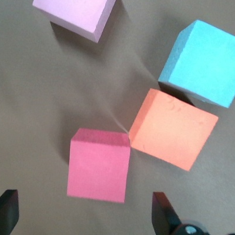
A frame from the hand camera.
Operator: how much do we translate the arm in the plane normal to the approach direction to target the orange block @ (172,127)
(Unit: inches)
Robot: 3.1 inches right / 1.9 inches up
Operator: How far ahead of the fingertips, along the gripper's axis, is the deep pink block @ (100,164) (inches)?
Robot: Around 2.4 inches
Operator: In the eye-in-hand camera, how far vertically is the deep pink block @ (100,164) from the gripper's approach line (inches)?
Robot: 0.4 inches up
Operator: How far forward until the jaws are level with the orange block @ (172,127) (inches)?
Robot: Around 2.1 inches
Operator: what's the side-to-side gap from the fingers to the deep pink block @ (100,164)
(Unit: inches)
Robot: 0.4 inches right
